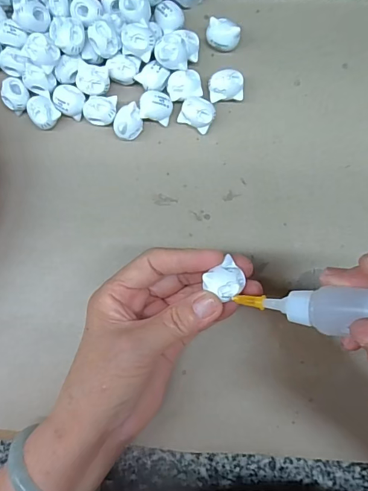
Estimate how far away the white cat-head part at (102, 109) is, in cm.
30.3
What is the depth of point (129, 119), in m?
0.293
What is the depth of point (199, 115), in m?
0.290
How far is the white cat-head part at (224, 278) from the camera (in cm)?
22.8
